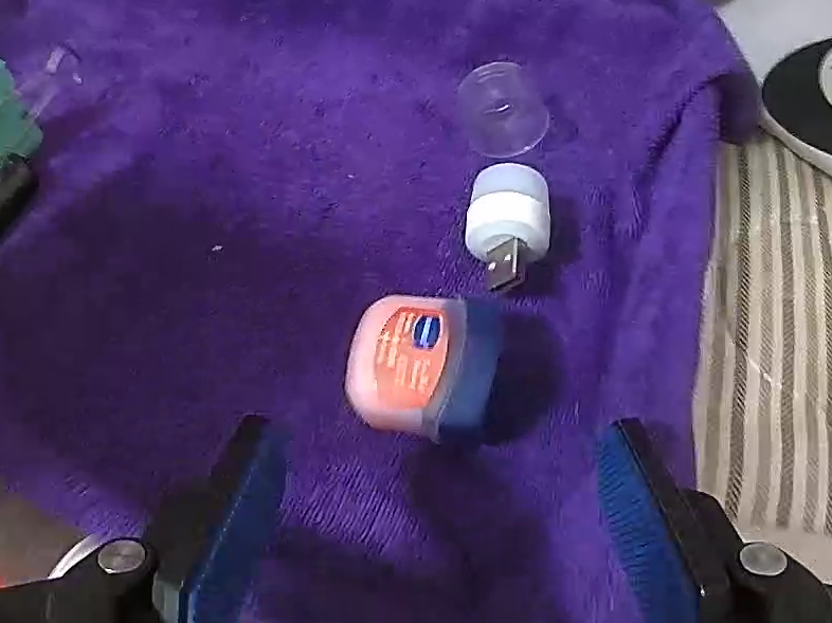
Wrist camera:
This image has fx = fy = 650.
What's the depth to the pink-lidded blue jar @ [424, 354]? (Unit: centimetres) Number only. 15.0
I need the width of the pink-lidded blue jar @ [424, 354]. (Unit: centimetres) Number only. 3.5
